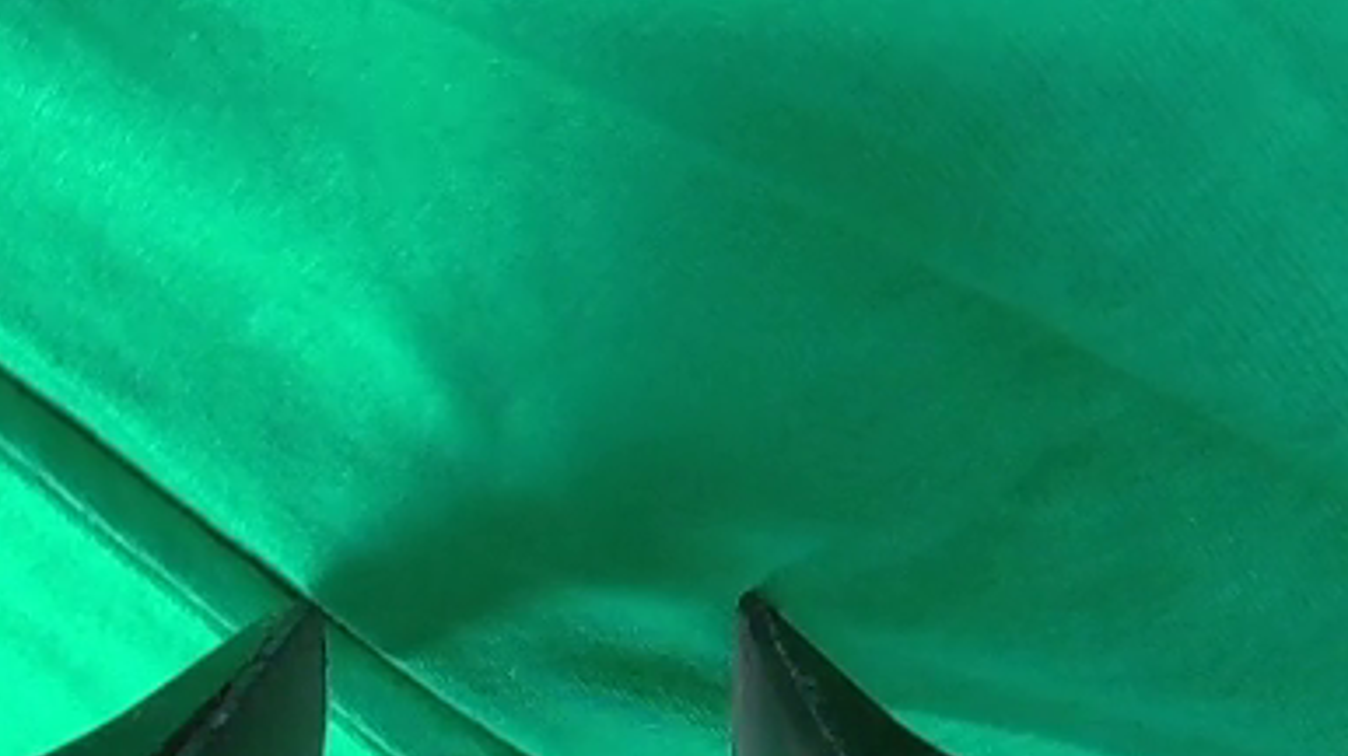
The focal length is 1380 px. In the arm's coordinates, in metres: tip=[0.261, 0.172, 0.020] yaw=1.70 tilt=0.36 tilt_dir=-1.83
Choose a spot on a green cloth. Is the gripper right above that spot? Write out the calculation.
Green cloth: pixel (516, 148)
Spot straight below the gripper: (532, 615)
Gap right in the image ≈ -0.001 m
Gap up in the image ≈ 0.057 m
Image right, in the arm's axes = (cos(yaw), sin(yaw)) = (cos(1.70), sin(1.70)) = (-0.129, 0.992)
Image up, in the arm's axes = (-sin(yaw), cos(yaw)) = (-0.992, -0.129)
Move = gap right × image right + gap up × image up = -0.001 × (-0.129, 0.992) + 0.057 × (-0.992, -0.129) = (-0.056, -0.008) m
New position = tip + move = (0.261, 0.172) + (-0.056, -0.008) = (0.205, 0.164) m
Distance to move = √((-0.056)² + (-0.008)²) = 0.057 m
Lined up (within 0.02 m)? 0.057 ≥ 0.02, so no
